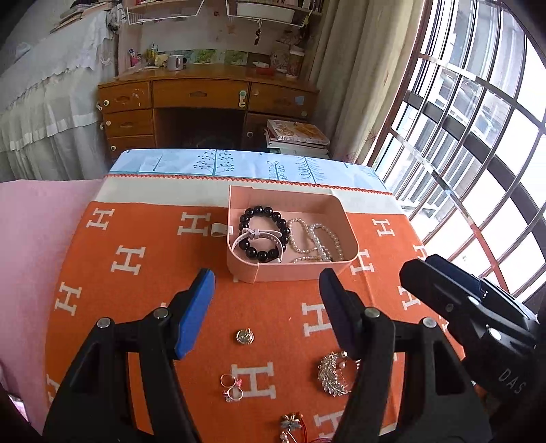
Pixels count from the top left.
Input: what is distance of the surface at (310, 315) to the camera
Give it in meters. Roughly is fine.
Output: Close to 0.27 meters.
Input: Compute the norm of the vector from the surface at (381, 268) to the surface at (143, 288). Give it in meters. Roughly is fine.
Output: Somewhere around 0.41 meters.
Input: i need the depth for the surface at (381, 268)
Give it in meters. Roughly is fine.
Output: Looks like 0.35 meters.
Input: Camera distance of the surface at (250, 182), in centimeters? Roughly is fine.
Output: About 45 centimeters from the camera.
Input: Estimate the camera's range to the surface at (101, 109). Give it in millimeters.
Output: It's about 917 millimeters away.
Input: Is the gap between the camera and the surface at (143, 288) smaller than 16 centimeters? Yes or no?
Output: No
